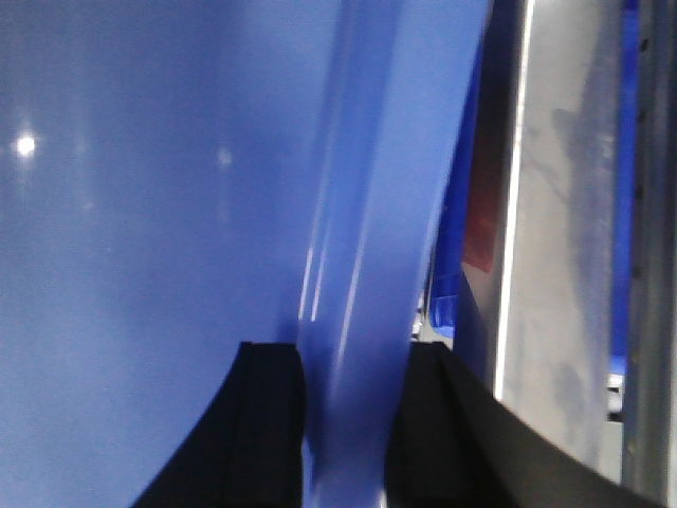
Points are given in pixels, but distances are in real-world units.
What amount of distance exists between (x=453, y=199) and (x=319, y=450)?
12.0 centimetres

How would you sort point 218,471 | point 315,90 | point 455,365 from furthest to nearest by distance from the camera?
point 315,90 > point 455,365 > point 218,471

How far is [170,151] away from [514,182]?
109 millimetres

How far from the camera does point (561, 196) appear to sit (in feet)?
0.562

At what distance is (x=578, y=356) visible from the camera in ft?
0.533

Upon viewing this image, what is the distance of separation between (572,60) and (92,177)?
0.527 ft

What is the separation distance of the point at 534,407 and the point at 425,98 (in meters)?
0.108

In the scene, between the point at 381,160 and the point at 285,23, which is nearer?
the point at 381,160

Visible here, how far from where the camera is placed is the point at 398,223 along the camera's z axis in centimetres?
10.2

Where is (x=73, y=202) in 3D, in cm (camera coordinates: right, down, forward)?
(-7.9, -1.0, 15.7)

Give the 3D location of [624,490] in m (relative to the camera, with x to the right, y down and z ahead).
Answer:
(0.035, 0.031, 0.063)

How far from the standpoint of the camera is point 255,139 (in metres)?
0.156

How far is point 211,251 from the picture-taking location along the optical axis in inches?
6.22

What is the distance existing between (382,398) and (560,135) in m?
0.121

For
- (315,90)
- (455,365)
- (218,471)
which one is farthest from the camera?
(315,90)

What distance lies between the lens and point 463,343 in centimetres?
17.9

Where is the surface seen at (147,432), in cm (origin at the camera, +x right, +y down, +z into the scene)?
(-5.8, 6.0, 16.0)

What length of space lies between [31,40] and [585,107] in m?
0.176

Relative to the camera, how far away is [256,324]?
15.9 centimetres

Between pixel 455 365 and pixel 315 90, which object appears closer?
pixel 455 365

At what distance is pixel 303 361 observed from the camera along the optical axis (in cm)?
10.9

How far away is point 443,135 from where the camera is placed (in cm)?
10.0

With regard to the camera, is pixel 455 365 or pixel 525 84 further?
pixel 525 84
